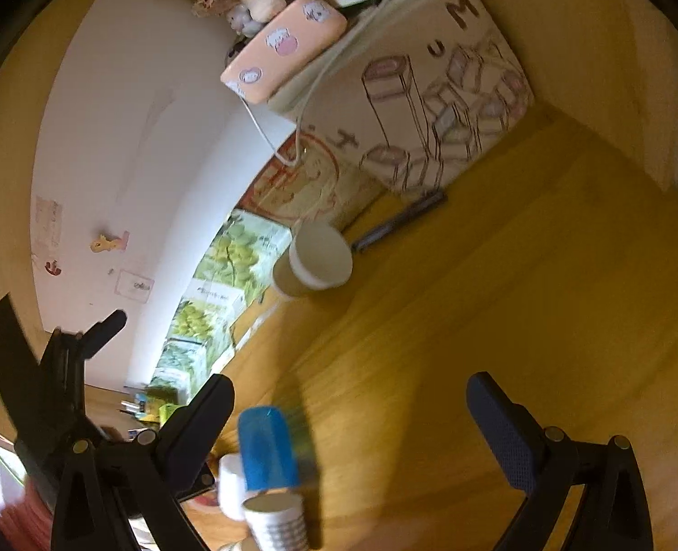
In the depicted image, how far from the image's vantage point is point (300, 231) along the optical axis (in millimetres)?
276

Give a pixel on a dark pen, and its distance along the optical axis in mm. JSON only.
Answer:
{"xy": [398, 221], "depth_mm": 268}

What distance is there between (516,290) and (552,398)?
8.2 cm

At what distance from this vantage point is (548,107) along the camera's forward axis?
0.583 feet

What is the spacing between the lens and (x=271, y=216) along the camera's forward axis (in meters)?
0.394

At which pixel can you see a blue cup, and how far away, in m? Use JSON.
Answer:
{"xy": [268, 450], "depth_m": 0.251}

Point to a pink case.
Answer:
(284, 49)

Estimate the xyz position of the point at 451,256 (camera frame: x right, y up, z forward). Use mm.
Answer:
(94, 17, 222)

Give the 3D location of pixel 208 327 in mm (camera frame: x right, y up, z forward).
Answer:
(-275, -106, 539)

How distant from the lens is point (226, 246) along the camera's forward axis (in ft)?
1.333

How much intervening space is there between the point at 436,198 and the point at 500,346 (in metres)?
0.143

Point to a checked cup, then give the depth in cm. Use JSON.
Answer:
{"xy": [279, 530], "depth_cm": 19.6}

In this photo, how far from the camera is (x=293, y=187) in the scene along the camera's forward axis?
0.369 metres

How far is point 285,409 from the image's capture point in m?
0.315

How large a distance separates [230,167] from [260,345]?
255 millimetres

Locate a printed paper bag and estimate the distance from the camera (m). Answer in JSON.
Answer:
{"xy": [437, 110], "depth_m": 0.185}

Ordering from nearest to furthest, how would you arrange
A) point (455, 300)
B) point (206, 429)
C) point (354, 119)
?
point (206, 429) → point (354, 119) → point (455, 300)

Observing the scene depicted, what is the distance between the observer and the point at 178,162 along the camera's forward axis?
0.945ft

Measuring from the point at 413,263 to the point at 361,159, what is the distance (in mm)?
103

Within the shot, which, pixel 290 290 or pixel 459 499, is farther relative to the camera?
pixel 290 290

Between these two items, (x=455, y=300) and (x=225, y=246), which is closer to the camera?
(x=455, y=300)

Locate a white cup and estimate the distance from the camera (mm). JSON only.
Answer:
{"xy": [231, 487], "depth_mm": 271}

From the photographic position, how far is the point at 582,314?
0.432 ft
